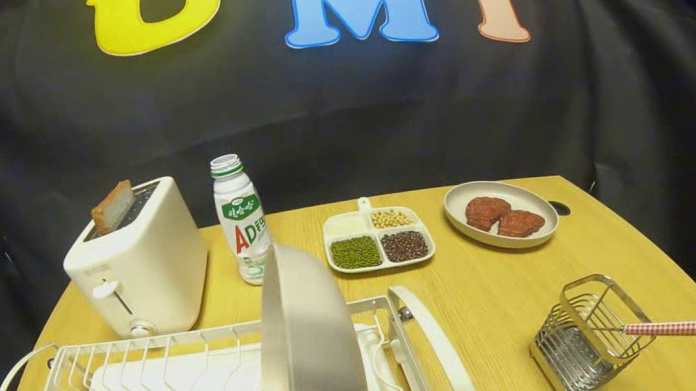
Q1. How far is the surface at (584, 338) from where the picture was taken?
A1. 20.0 cm

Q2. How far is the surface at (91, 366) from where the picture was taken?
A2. 26.3 cm

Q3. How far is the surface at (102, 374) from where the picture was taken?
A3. 25.1 cm

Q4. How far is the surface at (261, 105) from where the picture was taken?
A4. 63.8 cm

